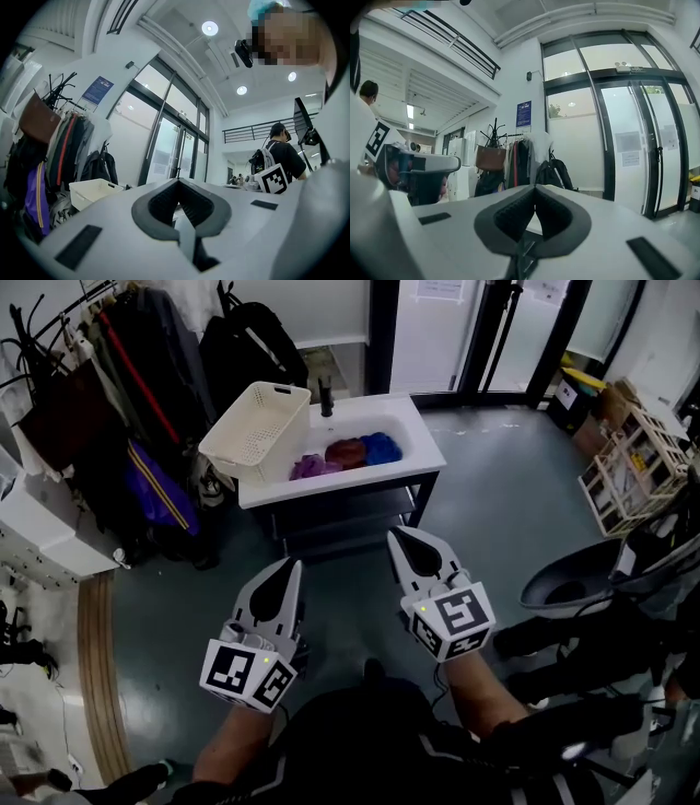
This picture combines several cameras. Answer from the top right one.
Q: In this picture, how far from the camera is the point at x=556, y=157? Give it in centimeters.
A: Looks like 156.6 cm.
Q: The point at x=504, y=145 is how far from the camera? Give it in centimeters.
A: The camera is 131.5 cm from the point at x=504, y=145.
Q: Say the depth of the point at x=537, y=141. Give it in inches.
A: Close to 49.6 in.
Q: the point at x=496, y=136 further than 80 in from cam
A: no
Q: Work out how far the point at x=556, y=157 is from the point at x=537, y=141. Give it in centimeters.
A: roughly 55.0 cm
